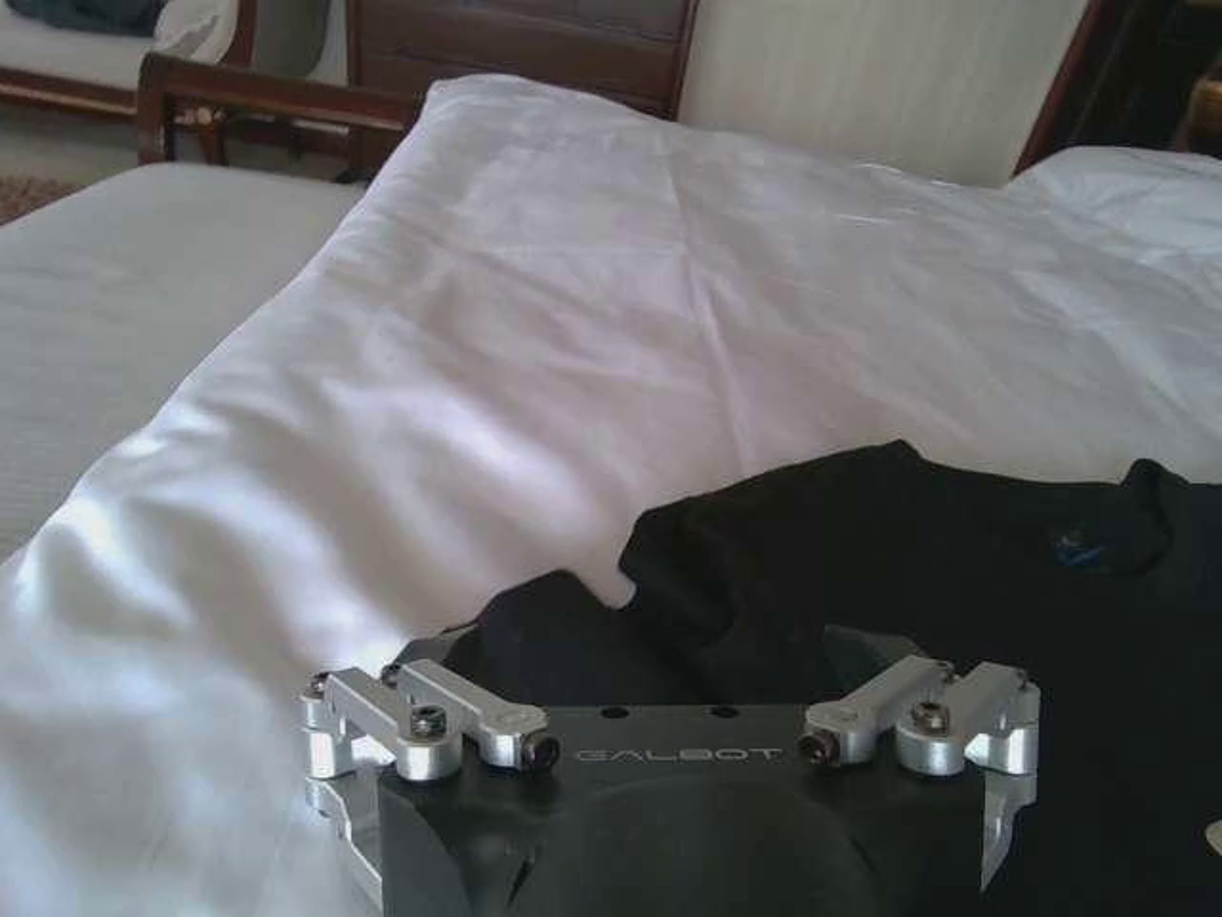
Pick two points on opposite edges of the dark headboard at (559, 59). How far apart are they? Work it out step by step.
Physical span ≈ 114.7 cm
Opposite edges: (348, 59), (686, 59)
Apparent span = 686 - 348 = 338 px
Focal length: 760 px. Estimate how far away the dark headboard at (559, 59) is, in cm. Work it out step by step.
Depth = focal length × physical span / apparent span = 760 × 114.7 / 338 = 257.9 cm
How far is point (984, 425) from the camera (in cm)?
47.9
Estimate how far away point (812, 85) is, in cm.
305.8
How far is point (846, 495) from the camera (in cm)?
35.9
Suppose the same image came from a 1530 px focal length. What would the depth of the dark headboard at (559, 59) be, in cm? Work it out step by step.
Depth = focal length × physical span / apparent span = 1530 × 114.7 / 338 = 519.2 cm
